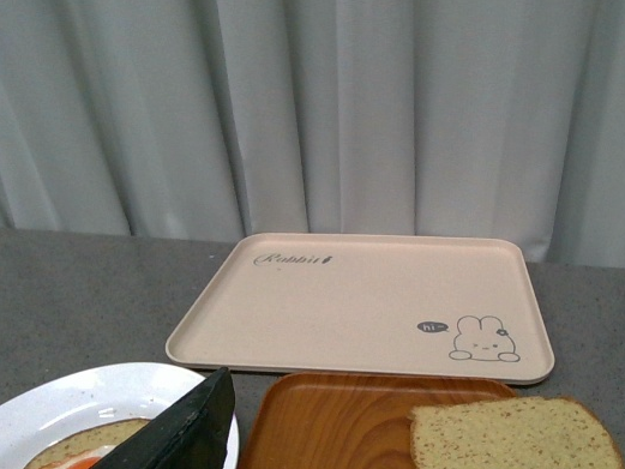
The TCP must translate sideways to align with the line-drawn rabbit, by 4 inches to the right.
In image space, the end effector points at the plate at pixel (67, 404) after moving down.
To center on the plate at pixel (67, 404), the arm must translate left.
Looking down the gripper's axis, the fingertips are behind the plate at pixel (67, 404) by 8 inches.
